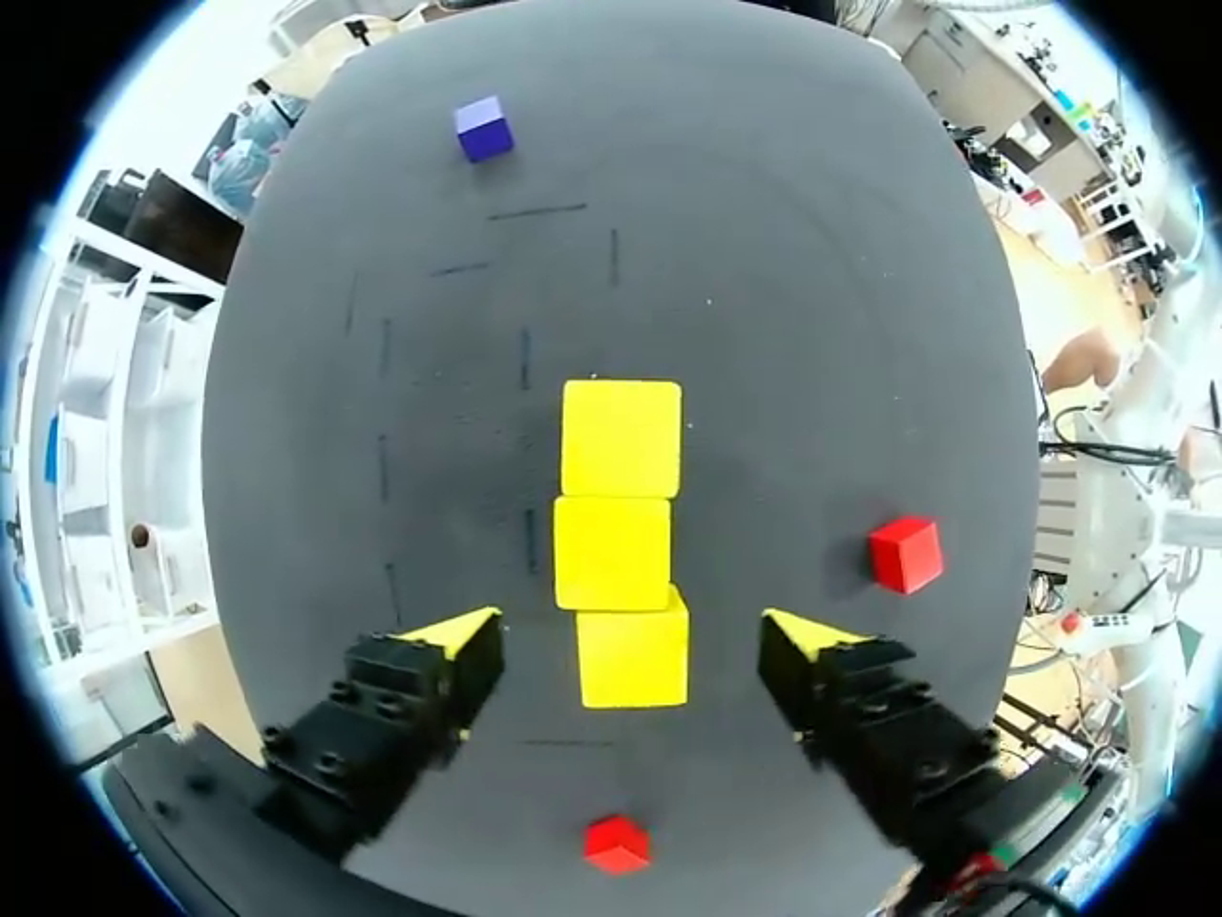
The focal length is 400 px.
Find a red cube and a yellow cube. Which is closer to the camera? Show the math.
Red cube: at (905, 549), depth ≈ 16.2 cm
Yellow cube: at (621, 425), depth ≈ 10.3 cm
Compare the depths: 10.3 < 16.2
Closer: yellow cube
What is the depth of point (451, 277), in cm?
19.1
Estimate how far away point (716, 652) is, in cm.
19.1
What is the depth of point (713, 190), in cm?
19.4
